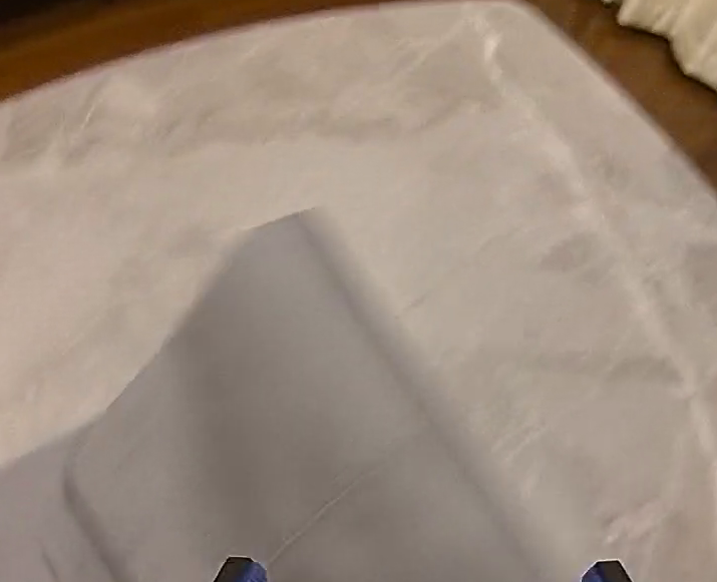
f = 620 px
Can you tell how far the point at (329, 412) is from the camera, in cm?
Around 25cm.

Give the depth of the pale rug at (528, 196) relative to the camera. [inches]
Around 13in.

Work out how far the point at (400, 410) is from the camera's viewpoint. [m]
Around 0.26m.

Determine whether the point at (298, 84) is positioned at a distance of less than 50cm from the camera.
Yes.

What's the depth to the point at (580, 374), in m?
Around 0.28m.

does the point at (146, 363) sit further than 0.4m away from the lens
No.

